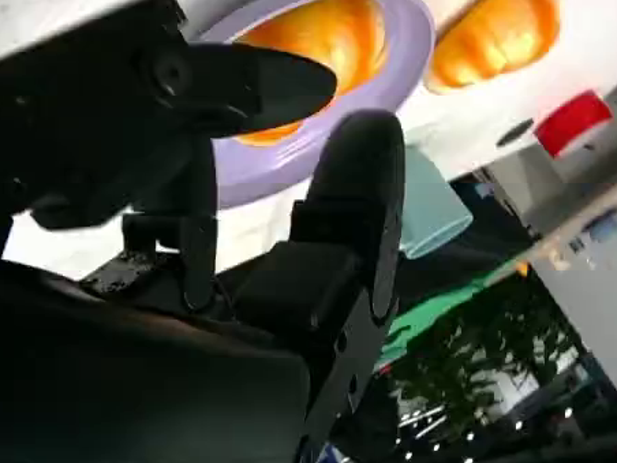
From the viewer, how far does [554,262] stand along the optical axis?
8.374 ft

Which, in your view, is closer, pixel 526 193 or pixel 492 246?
pixel 492 246

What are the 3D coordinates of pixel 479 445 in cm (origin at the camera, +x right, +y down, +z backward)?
(136.8, 171.6, -421.9)

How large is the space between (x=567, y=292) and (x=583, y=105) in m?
2.169

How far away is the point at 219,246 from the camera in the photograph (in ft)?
1.710

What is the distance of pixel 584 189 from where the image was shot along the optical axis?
76.63 inches

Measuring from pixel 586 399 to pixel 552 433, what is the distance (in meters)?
0.372

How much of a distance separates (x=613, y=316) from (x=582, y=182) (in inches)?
33.78

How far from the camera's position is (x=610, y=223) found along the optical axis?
2221 mm

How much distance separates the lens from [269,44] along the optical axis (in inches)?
9.72

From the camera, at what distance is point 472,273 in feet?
3.801

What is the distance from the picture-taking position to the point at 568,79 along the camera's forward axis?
0.619 meters

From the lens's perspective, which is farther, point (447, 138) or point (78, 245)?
point (447, 138)

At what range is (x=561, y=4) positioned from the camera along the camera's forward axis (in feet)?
1.419

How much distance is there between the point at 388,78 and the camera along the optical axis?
367 millimetres

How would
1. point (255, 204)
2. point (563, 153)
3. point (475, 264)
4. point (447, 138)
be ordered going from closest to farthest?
1. point (255, 204)
2. point (447, 138)
3. point (563, 153)
4. point (475, 264)

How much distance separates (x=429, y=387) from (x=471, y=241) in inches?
113.00

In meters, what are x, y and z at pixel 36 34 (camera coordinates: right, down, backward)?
(-0.106, -0.077, -0.210)

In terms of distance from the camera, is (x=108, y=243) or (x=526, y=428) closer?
(x=108, y=243)

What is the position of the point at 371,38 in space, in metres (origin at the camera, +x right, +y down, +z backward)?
(0.032, -0.096, -0.266)

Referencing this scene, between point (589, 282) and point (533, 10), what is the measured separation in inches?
96.39

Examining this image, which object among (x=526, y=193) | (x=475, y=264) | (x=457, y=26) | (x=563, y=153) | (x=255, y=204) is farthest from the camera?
(x=526, y=193)

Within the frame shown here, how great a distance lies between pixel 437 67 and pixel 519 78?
0.632 feet
